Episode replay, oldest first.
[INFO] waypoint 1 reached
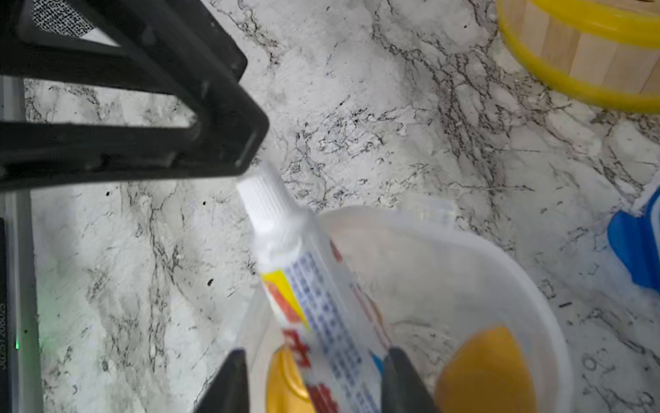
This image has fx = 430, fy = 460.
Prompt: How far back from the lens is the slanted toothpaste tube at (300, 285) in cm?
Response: ~10.8 centimeters.

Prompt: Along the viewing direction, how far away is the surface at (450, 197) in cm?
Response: ~26.3 centimeters.

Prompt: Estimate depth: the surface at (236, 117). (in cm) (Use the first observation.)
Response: ~8.6 centimeters.

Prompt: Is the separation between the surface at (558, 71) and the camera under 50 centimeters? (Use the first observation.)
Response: Yes.

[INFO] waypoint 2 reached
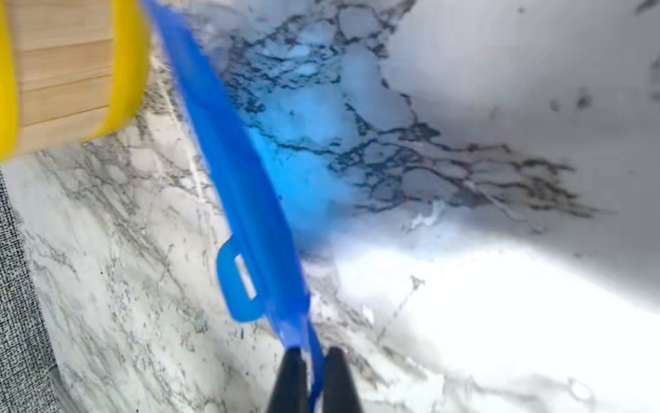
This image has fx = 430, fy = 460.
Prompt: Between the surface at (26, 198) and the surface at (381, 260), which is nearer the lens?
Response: The surface at (381, 260).

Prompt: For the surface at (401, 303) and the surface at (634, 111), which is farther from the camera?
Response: The surface at (401, 303).

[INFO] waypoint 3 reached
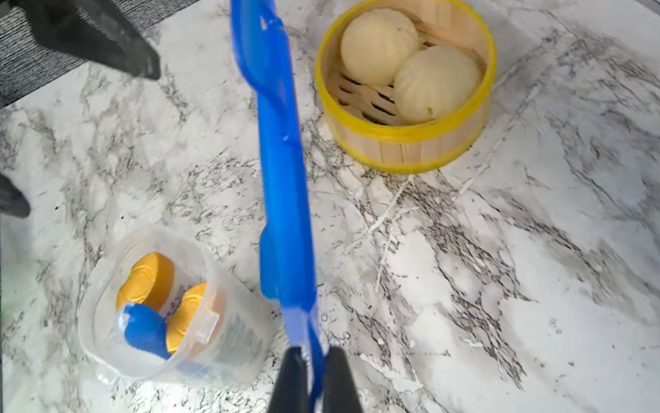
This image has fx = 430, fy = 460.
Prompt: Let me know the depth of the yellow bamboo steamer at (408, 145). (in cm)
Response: ~36.3 centimeters.

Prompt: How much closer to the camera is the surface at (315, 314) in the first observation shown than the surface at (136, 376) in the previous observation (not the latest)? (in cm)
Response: 23.9 centimeters.

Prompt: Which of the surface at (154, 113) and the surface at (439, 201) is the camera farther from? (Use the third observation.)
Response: The surface at (154, 113).

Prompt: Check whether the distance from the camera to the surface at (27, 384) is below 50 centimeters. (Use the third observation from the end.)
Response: Yes.

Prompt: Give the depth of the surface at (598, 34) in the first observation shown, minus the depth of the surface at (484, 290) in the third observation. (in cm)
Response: -14.4 centimeters.

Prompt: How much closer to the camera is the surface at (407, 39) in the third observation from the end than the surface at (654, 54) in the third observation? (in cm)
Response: 8.8 centimeters.

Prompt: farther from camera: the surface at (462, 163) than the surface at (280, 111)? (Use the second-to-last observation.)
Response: No.

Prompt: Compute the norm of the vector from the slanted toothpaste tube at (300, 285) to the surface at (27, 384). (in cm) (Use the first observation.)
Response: ~27.8 centimeters.

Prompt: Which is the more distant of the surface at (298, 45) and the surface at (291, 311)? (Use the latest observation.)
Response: The surface at (298, 45).

